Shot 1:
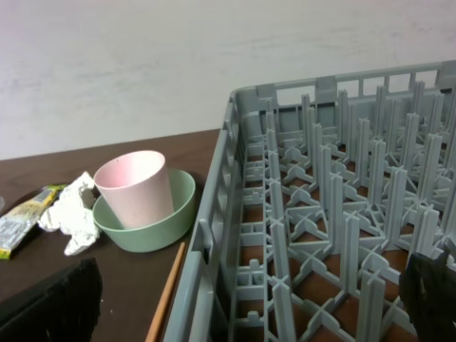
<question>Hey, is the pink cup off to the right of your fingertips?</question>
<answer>No</answer>
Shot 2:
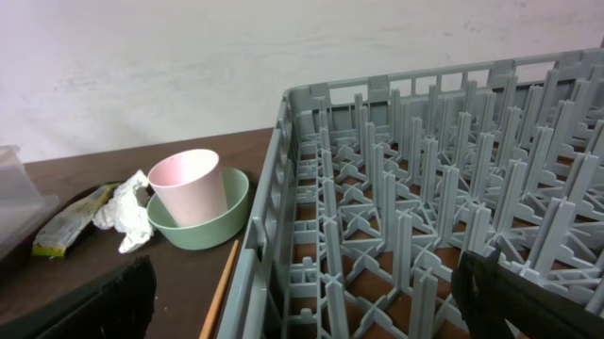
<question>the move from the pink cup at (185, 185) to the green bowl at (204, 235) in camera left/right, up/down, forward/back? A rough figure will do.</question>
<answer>Right 1 cm; down 5 cm; forward 2 cm</answer>
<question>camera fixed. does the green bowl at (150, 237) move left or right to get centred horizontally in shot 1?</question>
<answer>Right</answer>
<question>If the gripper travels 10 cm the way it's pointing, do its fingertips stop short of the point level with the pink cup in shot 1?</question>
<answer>Yes</answer>
